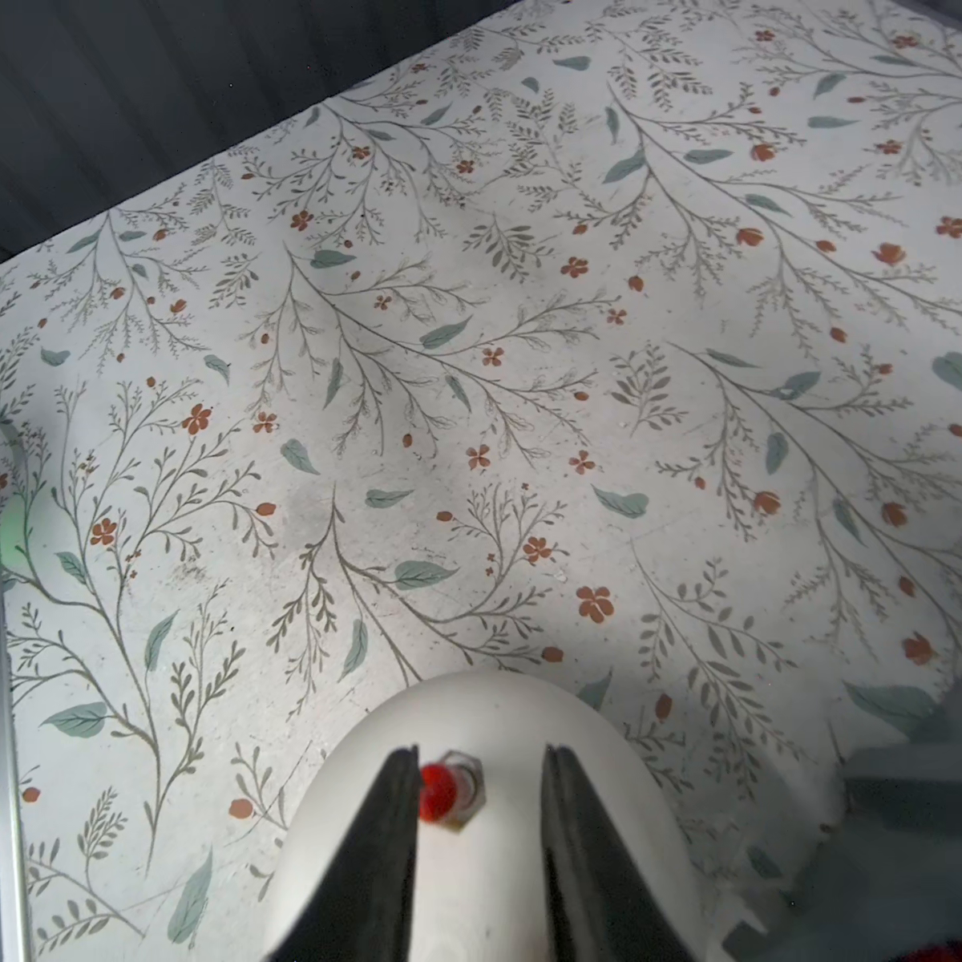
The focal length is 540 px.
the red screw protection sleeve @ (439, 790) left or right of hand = left
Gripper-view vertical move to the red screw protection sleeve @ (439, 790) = down
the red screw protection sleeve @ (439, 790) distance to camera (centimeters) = 11
